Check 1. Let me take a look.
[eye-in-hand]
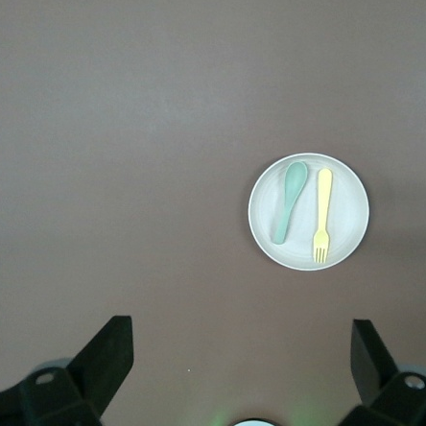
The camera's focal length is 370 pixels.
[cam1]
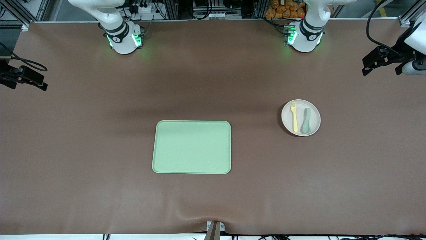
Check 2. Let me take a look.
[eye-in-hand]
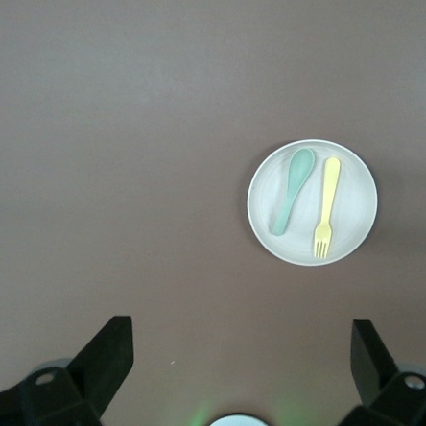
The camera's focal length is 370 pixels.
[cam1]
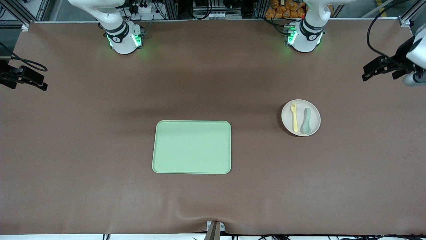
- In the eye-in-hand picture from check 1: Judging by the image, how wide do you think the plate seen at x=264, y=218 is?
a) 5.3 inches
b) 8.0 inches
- b) 8.0 inches
